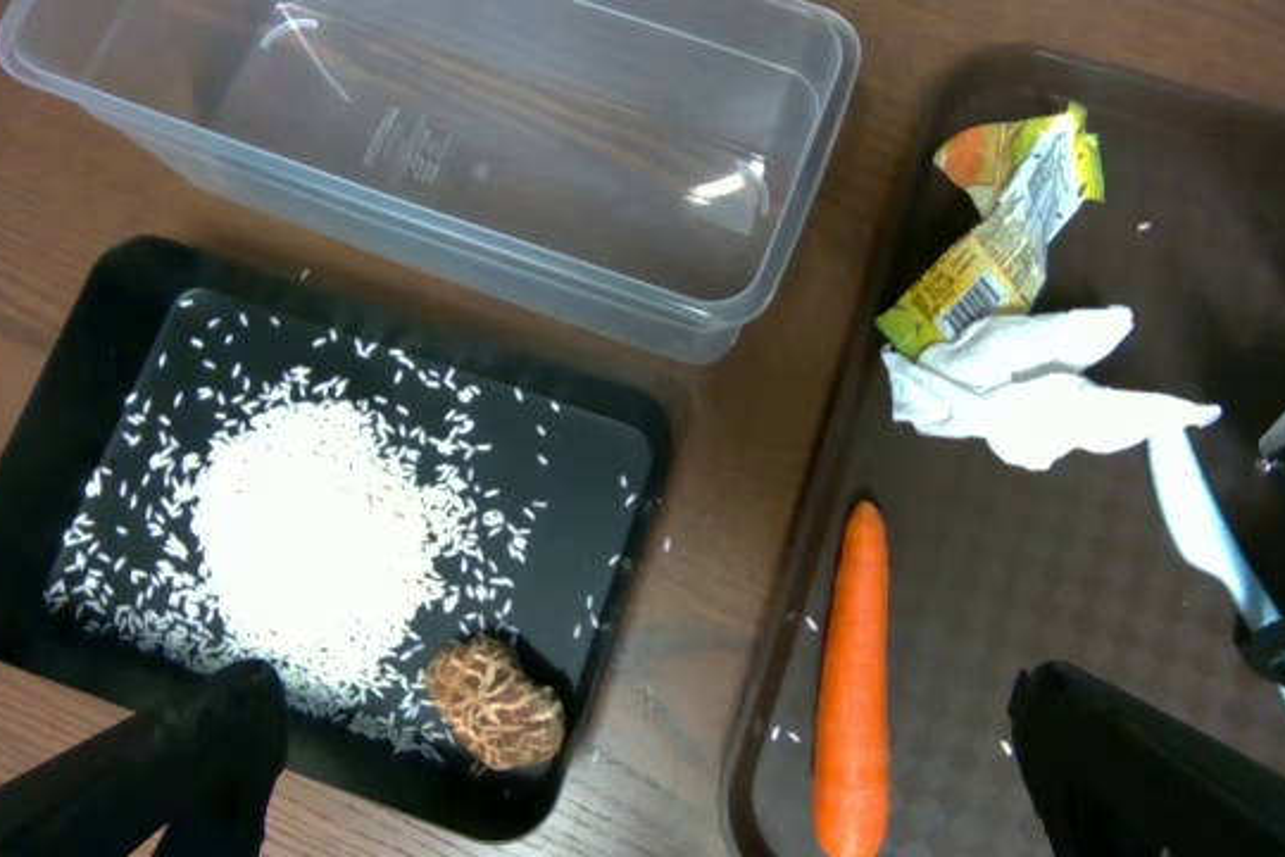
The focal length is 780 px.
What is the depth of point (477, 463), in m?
0.357
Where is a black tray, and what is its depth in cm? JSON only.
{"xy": [610, 417], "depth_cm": 36.0}
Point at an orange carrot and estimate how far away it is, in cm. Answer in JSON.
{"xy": [853, 772], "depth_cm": 30.2}
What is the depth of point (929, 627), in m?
0.338
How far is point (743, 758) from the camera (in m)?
0.326
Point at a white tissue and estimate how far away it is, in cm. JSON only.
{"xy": [995, 389], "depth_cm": 32.6}
